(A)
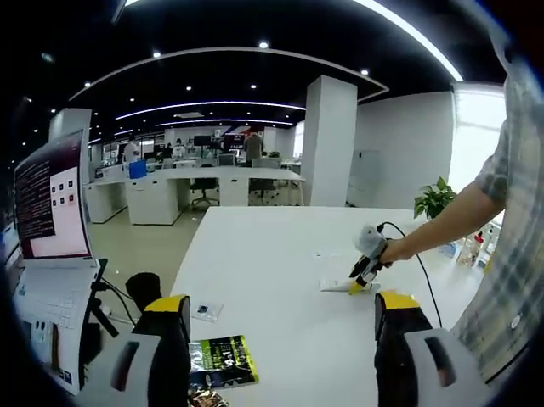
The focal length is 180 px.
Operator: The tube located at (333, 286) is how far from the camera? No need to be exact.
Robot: 0.5 meters.
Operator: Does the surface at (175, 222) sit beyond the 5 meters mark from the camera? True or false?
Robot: false
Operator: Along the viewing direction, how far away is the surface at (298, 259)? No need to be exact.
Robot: About 0.6 meters from the camera.
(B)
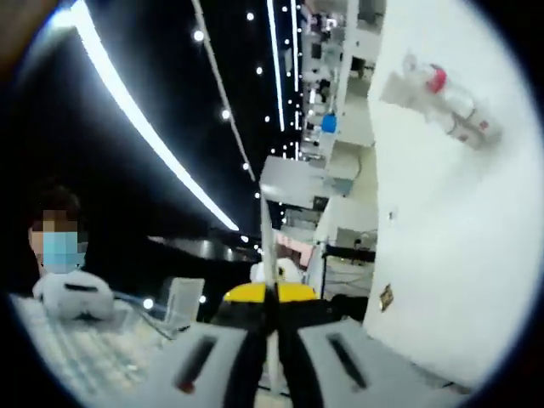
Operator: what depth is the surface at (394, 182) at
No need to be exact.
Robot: About 0.5 meters.
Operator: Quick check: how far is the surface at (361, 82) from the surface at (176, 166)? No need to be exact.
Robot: They're about 3.1 meters apart.
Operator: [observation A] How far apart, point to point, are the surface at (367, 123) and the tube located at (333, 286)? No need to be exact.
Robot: 3.7 meters
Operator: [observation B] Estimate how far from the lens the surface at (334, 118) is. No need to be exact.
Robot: That's 2.6 meters.
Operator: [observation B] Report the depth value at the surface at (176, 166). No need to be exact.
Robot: Roughly 1.9 meters.
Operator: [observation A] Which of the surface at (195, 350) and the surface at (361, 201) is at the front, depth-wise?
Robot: The surface at (195, 350), it seems.
